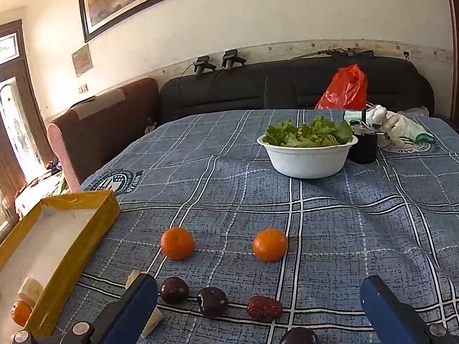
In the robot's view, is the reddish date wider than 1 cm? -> Yes
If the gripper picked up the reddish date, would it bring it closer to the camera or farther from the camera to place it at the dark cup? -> farther
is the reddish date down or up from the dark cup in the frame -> down
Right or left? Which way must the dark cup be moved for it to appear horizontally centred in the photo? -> left
